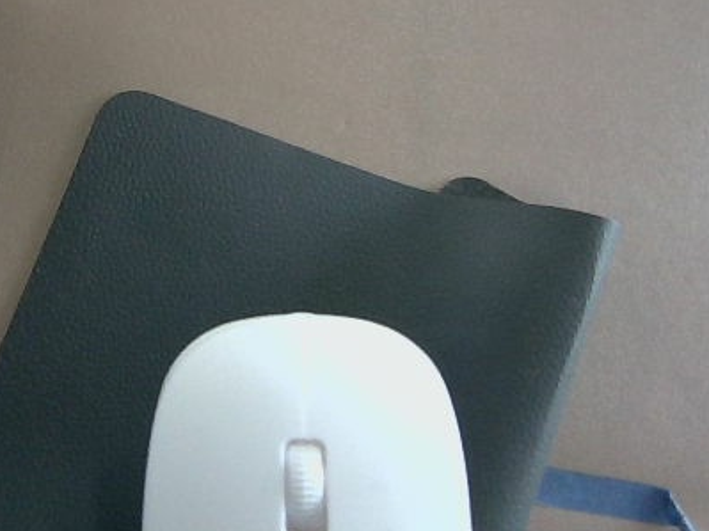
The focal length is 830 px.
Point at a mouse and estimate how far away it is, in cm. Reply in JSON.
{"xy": [278, 514], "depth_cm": 14.5}
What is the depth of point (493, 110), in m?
0.251
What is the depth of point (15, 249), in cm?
22.4
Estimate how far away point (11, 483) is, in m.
0.207
